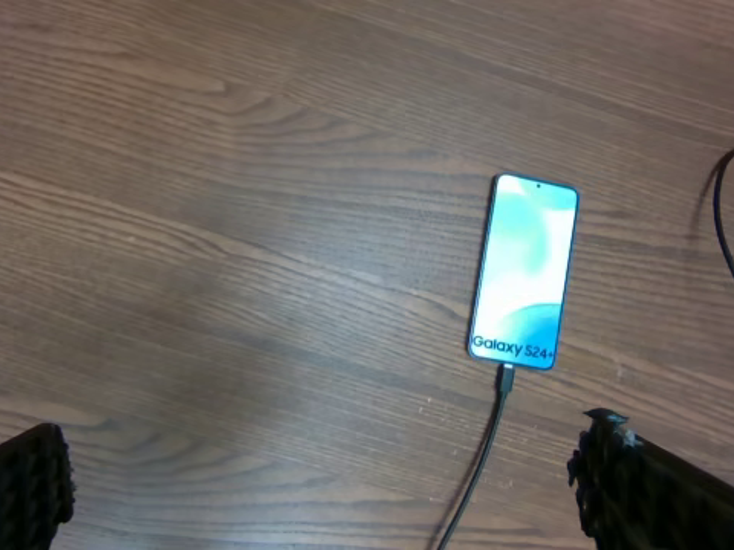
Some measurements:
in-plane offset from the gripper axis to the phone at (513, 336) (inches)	right: 7, down: 6
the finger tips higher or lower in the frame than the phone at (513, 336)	lower
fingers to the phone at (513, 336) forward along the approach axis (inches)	11
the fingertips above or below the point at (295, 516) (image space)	above
